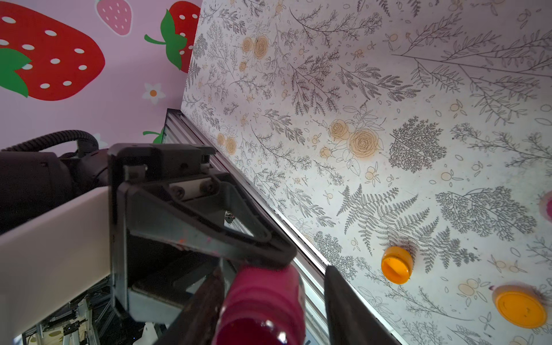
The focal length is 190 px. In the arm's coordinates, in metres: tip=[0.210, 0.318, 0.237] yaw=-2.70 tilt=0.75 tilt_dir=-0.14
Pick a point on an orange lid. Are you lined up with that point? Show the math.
Orange lid: pixel (397, 262)
Where the gripper would land if lowered vertically: (273, 279)
Error right in the image ≈ 0.035 m
Error up in the image ≈ -0.066 m, after correcting for the viewing angle (in raw pixels, the point is above the landing spot)
Image right, in the arm's axes = (cos(yaw), sin(yaw)) = (cos(-2.70), sin(-2.70)) = (-0.904, -0.427)
Image up, in the arm's axes = (-sin(yaw), cos(yaw)) = (0.427, -0.904)
Move = error right × image right + error up × image up = 0.035 × (-0.904, -0.427) + (-0.066) × (0.427, -0.904) = (-0.060, 0.045) m
Goal = tip + move = (0.210, 0.318) + (-0.060, 0.045) = (0.150, 0.363) m
Length of the move = √((-0.060)² + 0.045²) = 0.075 m
Lined up (within 0.02 m)? 0.075 ≥ 0.02, so no
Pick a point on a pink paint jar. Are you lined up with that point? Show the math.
Pink paint jar: pixel (263, 306)
Where the gripper would land if lowered vertically: (273, 279)
Error right in the image ≈ 0.012 m, after correcting for the viewing angle (in raw pixels, the point is left of the landing spot)
Error up in the image ≈ 0.006 m, after correcting for the viewing angle (in raw pixels, the point is below the landing spot)
Image right, in the arm's axes = (cos(yaw), sin(yaw)) = (cos(-2.70), sin(-2.70)) = (-0.904, -0.427)
Image up, in the arm's axes = (-sin(yaw), cos(yaw)) = (0.427, -0.904)
Move = error right × image right + error up × image up = 0.012 × (-0.904, -0.427) + 0.006 × (0.427, -0.904) = (-0.008, -0.011) m
Goal = tip + move = (0.210, 0.318) + (-0.008, -0.011) = (0.202, 0.307) m
Length of the move = √((-0.008)² + (-0.011)²) = 0.014 m
Lined up (within 0.02 m)? 0.014 < 0.02, so yes
